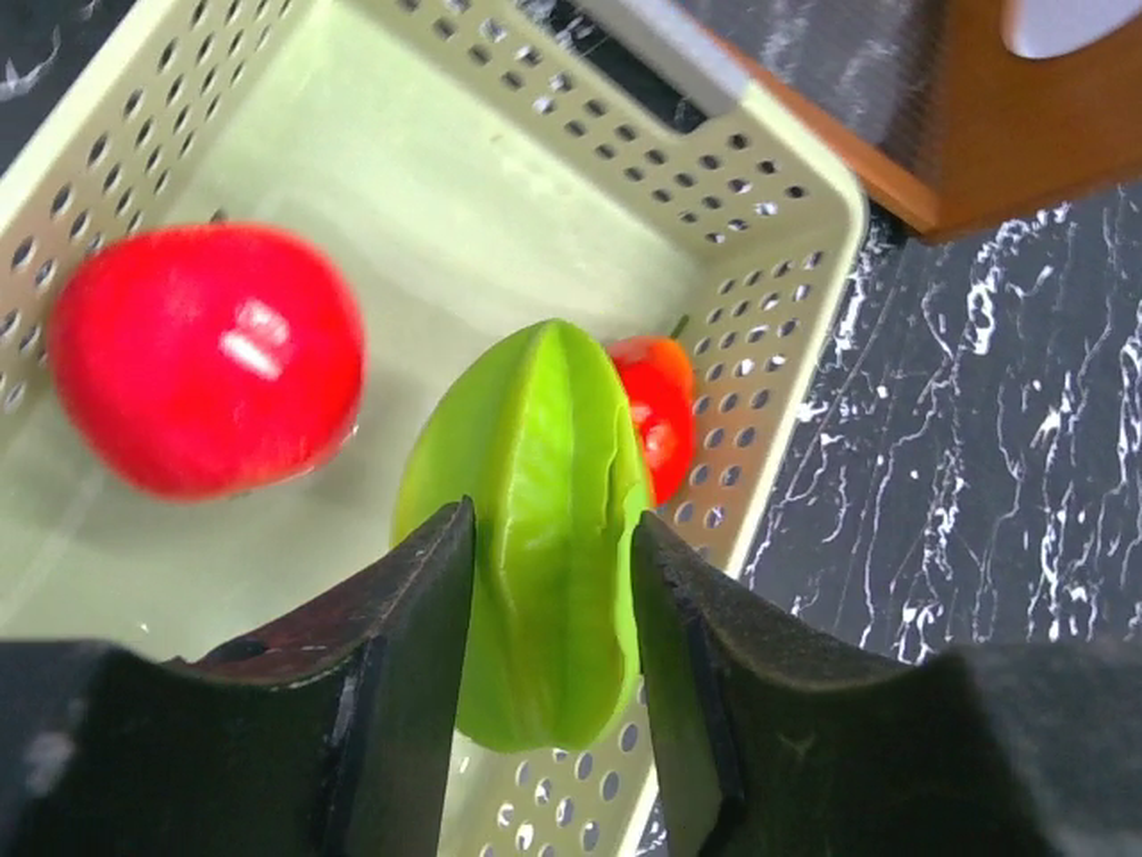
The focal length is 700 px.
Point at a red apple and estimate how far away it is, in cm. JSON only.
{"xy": [207, 343], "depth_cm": 16.4}
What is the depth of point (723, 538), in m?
0.222
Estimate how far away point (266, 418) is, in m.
0.176
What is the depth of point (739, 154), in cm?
24.8
